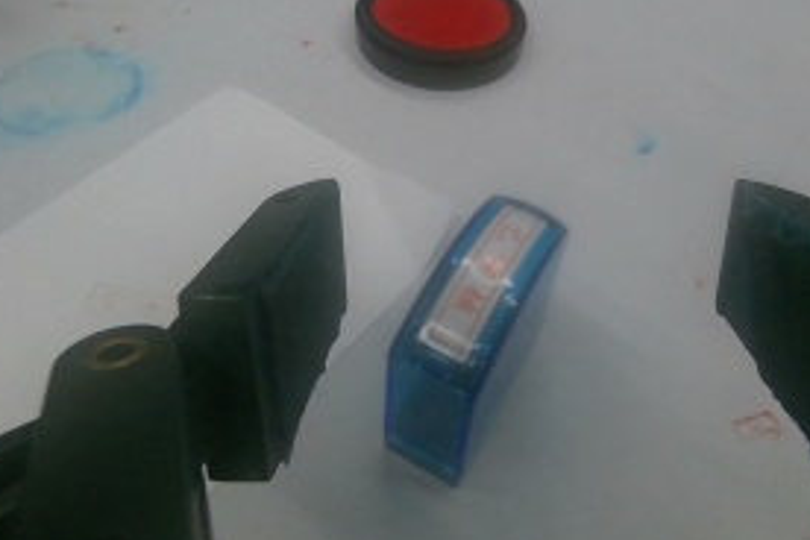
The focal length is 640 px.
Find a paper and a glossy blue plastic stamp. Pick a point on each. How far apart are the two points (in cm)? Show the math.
Paper: pixel (83, 271), depth ≈ 18.1 cm
Glossy blue plastic stamp: pixel (459, 341), depth ≈ 11.9 cm
Offset across the image ≈ 11.0 cm
Depth offset = 18.1 - 11.9 = 6.2 cm
Distance = √(offset across the image² + depth offset²) = √(11.0² + 6.2²) = 12.6 cm
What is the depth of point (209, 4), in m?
0.264
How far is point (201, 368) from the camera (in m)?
0.070
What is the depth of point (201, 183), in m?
0.205
